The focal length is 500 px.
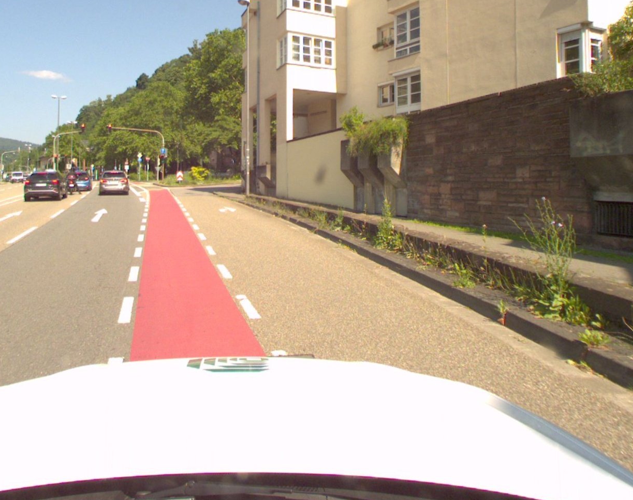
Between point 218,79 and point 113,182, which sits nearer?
point 113,182

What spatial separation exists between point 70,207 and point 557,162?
1758 centimetres

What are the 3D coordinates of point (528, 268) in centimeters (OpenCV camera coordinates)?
(210, 15, 580)

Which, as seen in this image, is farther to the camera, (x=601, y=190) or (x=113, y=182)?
(x=113, y=182)

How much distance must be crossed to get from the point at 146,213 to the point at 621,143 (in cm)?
1359

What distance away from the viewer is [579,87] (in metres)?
9.52

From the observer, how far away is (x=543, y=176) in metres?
10.8

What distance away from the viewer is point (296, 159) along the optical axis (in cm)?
2300

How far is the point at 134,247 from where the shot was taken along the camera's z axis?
976cm

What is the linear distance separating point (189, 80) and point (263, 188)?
132ft

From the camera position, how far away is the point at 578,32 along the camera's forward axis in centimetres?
1602

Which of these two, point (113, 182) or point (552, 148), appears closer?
point (552, 148)

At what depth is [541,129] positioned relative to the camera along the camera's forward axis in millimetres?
10697

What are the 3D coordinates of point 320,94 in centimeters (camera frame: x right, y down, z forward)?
(8, -817, 2653)

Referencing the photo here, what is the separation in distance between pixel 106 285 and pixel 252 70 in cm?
2515

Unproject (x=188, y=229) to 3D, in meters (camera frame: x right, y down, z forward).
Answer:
(-3.42, -0.51, 12.94)

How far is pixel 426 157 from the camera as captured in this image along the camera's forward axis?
13953mm

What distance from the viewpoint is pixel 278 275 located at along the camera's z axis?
753 cm

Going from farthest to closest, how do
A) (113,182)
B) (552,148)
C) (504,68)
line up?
(113,182), (504,68), (552,148)

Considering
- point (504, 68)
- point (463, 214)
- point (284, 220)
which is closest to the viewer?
point (463, 214)

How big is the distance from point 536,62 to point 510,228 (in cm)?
805

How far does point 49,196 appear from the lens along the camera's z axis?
2309 centimetres

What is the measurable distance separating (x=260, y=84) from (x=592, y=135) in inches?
835
